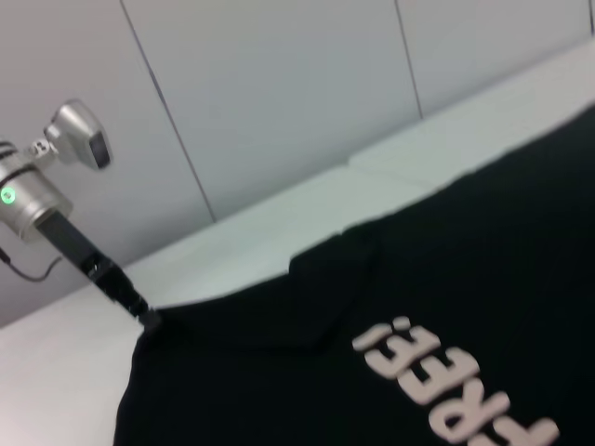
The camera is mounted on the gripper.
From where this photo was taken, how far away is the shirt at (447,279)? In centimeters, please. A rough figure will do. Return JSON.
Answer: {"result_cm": 50}
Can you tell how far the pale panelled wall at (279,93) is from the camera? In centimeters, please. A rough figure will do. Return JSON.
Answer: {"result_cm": 86}
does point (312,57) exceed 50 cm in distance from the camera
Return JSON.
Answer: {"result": true}
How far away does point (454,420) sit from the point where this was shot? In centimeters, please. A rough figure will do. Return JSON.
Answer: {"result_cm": 35}
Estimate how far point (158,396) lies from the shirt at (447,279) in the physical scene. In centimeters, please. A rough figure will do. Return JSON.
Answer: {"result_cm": 27}
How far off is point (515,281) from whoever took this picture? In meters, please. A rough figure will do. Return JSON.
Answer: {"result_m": 0.46}
